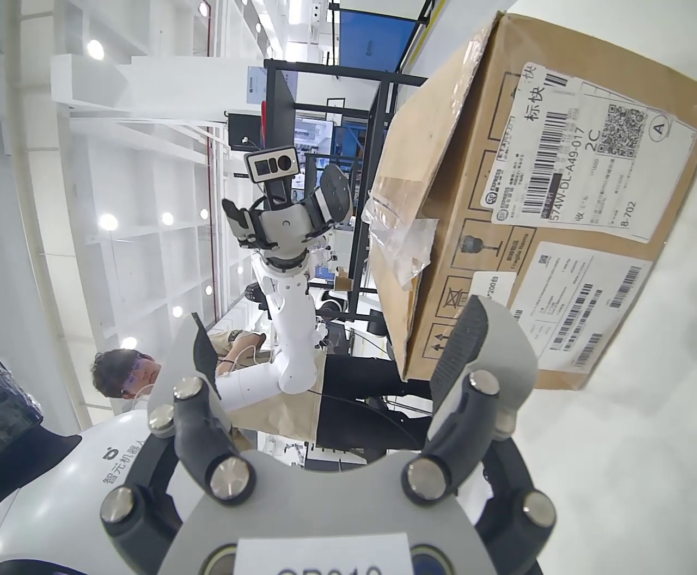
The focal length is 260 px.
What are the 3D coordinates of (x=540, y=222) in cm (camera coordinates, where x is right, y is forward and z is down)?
(12.5, 16.0, -3.9)

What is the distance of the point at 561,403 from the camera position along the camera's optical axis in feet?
0.772

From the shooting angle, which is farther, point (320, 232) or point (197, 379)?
point (320, 232)

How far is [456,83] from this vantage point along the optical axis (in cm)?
14.7

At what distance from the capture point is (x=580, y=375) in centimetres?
21.1

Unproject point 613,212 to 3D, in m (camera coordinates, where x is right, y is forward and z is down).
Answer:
(0.173, 0.155, -0.046)

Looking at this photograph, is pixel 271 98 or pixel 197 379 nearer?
pixel 197 379

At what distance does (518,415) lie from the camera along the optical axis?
0.289 metres

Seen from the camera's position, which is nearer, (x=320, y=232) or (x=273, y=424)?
(x=320, y=232)

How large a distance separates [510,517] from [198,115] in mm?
4326

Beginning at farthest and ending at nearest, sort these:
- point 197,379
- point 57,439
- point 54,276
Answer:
point 54,276, point 57,439, point 197,379

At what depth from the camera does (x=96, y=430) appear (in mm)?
398

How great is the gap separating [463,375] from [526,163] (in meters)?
0.138

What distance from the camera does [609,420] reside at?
187 millimetres

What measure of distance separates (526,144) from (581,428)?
234 millimetres

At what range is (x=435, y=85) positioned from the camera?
192 millimetres

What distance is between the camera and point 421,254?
0.594ft

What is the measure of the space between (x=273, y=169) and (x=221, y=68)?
3.898m

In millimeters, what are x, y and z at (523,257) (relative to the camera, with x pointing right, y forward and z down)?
(120, 170, -17)

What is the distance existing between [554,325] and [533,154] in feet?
0.416

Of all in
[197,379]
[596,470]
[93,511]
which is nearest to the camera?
[197,379]

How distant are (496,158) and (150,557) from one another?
207mm

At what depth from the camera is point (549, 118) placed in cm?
13.5
